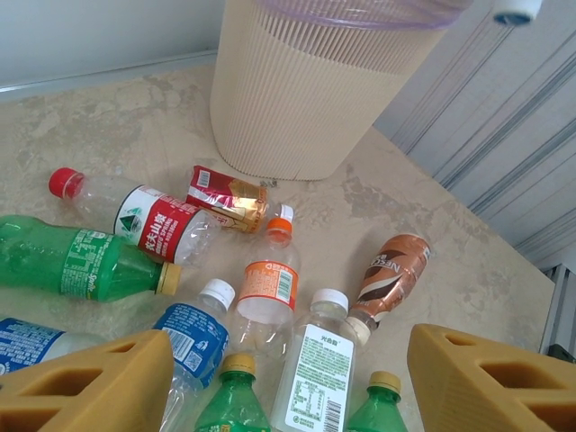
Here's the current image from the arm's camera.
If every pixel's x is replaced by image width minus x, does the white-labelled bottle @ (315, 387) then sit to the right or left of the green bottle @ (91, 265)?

Left.

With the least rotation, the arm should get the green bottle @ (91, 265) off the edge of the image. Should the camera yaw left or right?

Right.

